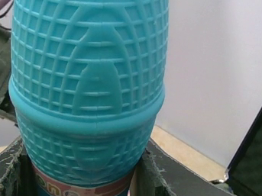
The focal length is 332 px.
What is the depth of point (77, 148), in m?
0.09
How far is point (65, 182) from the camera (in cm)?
9.7
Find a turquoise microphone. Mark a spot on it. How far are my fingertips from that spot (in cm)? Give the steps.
Where the fingertips would meet: at (87, 133), depth ≈ 14.9 cm
Turquoise microphone: at (89, 55), depth ≈ 7.2 cm
Forward = object depth - fingertip depth = 7.2 - 14.9 = -7.7 cm
Right of the fingertips ≈ 0.3 cm
Down from the fingertips ≈ -2.7 cm
Distance = sqrt(forward^2 + right^2 + down^2) = sqrt((-7.7)^2 + 0.3^2 + (-2.7)^2) = 8.2 cm
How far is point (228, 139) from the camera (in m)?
0.77
